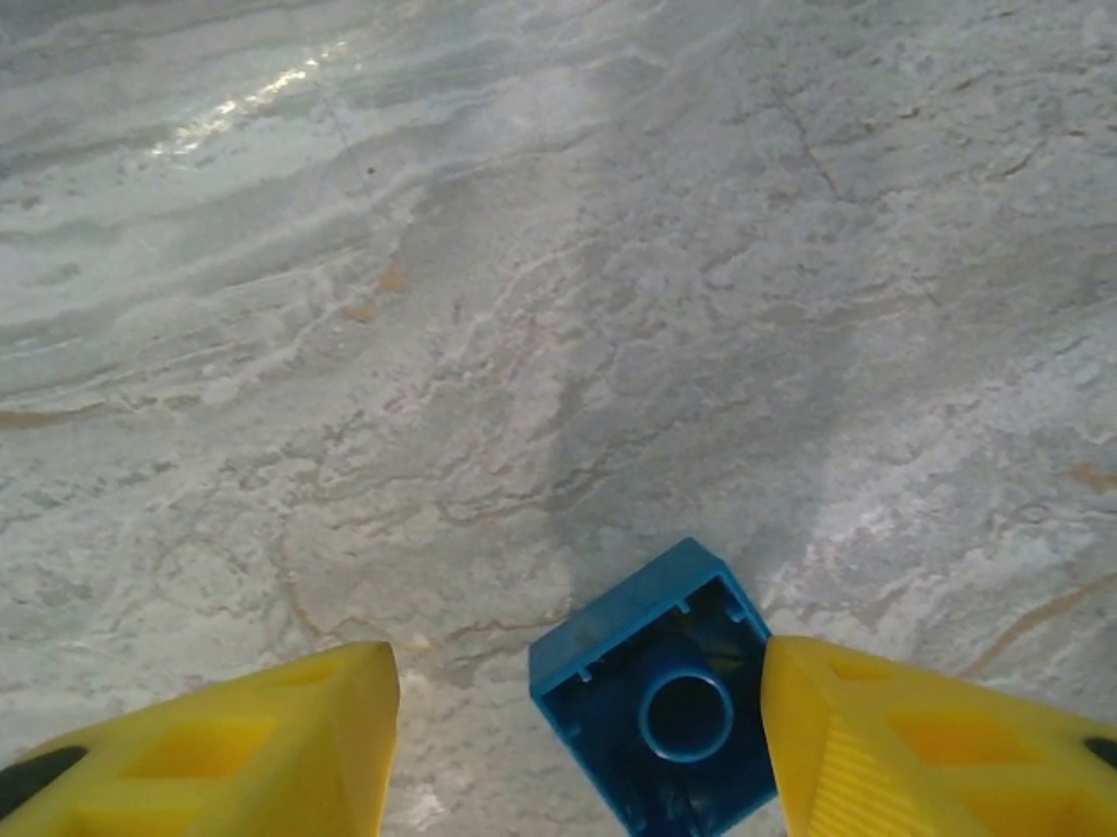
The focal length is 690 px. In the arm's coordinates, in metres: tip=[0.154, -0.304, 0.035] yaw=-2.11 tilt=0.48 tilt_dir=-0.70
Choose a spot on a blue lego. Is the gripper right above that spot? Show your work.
Blue lego: pixel (646, 680)
Where the gripper would land: (574, 667)
Gap right in the picture: about 0.009 m
Gap up in the picture: about 0.000 m
Picture right, in the arm's axes = (cos(yaw), sin(yaw)) = (cos(-2.11), sin(-2.11)) = (-0.513, -0.858)
Picture up, in the arm's axes = (-sin(yaw), cos(yaw)) = (0.858, -0.513)
Move = gap right * picture right + gap up * picture up = 0.009 * (-0.513, -0.858) + 0.000 * (0.858, -0.513) = (-0.005, -0.008) m
New position = tip + move = (0.154, -0.304) + (-0.005, -0.008) = (0.149, -0.312) m
Distance to move = sqrt((-0.005)^2 + (-0.008)^2) = 0.009 m
Lined up (within 0.02 m)? 0.009 < 0.02, so yes
